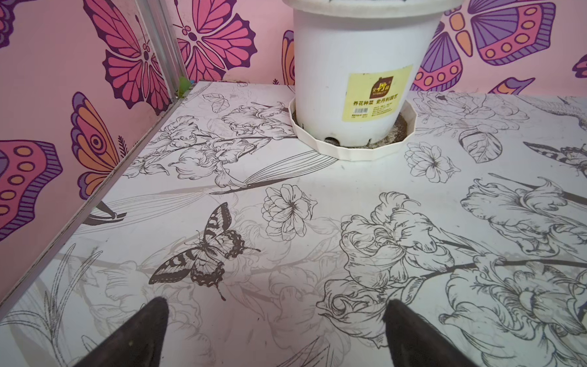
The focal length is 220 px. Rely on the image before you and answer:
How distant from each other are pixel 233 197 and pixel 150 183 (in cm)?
10.1

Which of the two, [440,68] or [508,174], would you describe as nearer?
[508,174]

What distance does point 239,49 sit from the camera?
0.400 m

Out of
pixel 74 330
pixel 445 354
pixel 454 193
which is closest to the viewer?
pixel 445 354

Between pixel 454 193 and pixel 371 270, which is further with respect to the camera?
pixel 454 193

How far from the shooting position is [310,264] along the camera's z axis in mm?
188

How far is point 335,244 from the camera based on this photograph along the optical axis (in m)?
0.201

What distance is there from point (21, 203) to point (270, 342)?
285 mm

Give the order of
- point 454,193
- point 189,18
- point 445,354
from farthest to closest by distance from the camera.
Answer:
point 189,18, point 454,193, point 445,354

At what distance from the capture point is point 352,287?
0.582 feet

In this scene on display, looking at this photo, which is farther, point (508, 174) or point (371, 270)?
point (508, 174)

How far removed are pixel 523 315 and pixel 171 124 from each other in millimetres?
413

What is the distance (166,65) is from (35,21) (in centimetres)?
19.6

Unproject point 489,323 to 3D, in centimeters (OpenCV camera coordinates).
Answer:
(13.7, 9.2, 16.5)

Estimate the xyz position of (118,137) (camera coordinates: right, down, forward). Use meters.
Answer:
(-0.269, -0.066, 0.325)

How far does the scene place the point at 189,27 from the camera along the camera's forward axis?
0.386 m

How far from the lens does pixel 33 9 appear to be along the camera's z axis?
21.1 centimetres

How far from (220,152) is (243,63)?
0.219 m

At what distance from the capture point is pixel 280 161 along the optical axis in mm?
270

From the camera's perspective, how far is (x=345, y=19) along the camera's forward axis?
0.604ft

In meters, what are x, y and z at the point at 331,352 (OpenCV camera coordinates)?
(0.025, 0.106, 0.150)

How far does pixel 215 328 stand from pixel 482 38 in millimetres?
495

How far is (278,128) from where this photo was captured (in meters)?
0.314
